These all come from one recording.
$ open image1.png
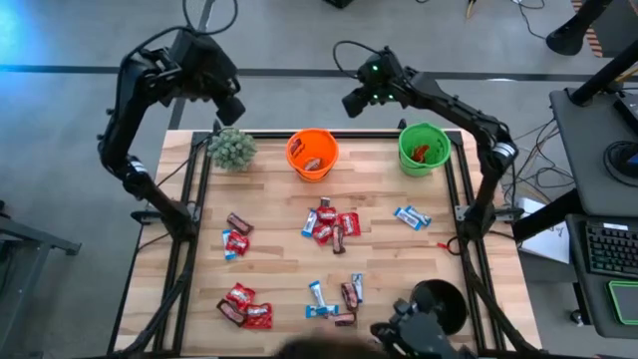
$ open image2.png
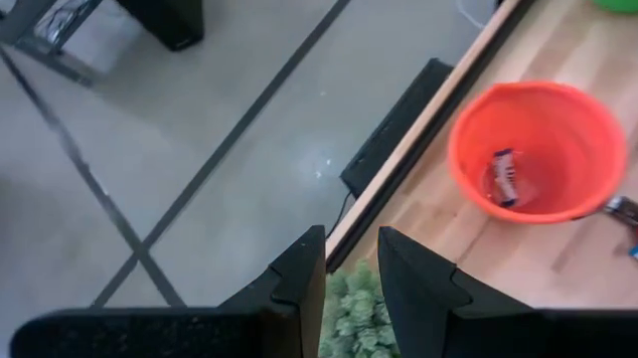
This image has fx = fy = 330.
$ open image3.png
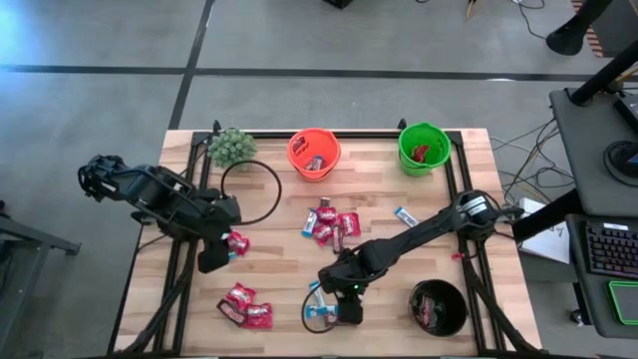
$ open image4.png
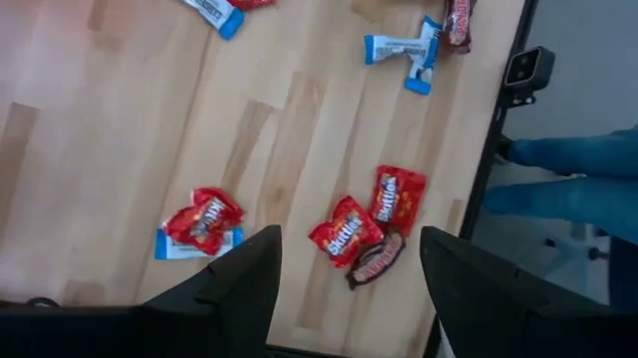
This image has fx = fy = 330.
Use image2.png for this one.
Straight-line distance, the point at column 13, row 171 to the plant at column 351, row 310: 3.09 metres.
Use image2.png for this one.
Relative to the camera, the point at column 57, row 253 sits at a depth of 2.01 metres.
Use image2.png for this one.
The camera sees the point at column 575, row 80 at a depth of 0.48 metres.
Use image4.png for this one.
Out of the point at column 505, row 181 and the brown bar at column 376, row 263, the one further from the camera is the point at column 505, row 181.
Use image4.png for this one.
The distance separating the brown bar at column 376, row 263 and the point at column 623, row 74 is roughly 1.83 metres.
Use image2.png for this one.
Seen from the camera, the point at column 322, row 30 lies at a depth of 1.80 metres.
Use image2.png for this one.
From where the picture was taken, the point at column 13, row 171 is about 2.42 metres away.
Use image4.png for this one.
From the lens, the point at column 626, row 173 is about 0.79 metres away.
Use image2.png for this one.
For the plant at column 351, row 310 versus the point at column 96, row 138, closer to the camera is the plant at column 351, row 310.
